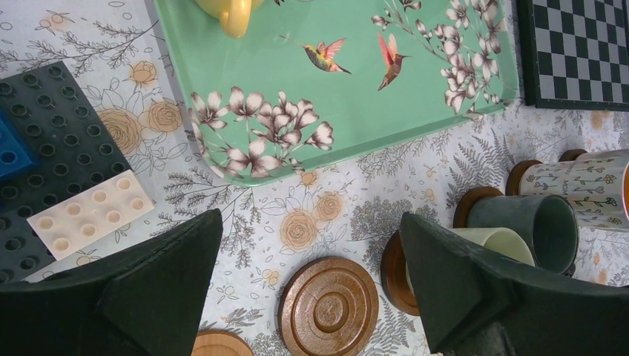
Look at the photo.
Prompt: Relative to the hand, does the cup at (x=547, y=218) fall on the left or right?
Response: right

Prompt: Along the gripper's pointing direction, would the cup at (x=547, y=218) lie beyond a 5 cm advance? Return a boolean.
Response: true

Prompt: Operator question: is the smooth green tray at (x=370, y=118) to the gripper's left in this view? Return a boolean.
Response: false

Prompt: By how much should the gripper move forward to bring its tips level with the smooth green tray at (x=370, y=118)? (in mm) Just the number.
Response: 202

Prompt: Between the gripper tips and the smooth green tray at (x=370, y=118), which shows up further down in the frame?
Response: the gripper tips

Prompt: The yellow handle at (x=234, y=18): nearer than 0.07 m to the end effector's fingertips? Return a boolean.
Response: false

